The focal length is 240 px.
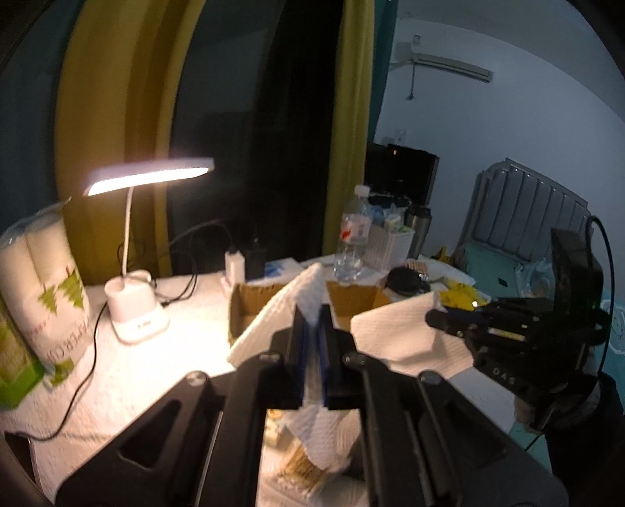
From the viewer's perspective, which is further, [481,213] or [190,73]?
[481,213]

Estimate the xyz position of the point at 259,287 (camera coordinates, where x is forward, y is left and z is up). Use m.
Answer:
(0.387, 0.083, -0.059)

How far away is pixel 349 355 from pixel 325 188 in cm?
110.6

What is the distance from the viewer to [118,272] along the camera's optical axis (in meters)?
0.408

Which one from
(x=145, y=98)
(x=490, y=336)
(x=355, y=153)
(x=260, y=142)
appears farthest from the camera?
(x=355, y=153)

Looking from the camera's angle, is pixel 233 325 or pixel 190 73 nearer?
pixel 233 325

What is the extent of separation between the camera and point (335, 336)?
9.4 cm

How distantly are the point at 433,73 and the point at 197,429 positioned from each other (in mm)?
2580

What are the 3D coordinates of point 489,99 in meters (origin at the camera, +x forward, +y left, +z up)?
(1.381, -1.644, 1.401)

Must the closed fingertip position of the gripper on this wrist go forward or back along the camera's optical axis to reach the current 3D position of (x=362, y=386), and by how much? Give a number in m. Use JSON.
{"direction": "back", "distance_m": 0.065}

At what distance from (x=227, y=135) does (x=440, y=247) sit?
2.079 meters

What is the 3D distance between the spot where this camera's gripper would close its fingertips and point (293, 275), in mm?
384

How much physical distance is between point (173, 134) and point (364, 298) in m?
0.704

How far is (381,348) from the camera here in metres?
0.223

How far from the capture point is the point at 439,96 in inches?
63.76

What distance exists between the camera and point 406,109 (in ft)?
5.945

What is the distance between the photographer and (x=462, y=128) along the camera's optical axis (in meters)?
1.623

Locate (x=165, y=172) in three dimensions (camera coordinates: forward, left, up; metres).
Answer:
(0.202, 0.147, 0.081)

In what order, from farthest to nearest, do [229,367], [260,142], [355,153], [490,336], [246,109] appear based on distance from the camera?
[355,153] > [260,142] > [246,109] > [229,367] > [490,336]

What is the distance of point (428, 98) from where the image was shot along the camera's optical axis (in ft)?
5.504

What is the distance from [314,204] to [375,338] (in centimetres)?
101.5

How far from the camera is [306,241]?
1277 mm

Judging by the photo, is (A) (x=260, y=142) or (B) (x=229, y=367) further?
(A) (x=260, y=142)

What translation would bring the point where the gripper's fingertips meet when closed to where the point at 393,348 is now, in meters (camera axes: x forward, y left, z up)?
(0.086, -0.084, -0.062)

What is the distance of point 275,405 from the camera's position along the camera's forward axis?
68 mm

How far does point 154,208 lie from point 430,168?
6.091 feet

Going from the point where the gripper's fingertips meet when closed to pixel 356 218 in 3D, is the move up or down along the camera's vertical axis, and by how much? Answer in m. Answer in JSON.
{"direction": "up", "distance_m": 0.104}
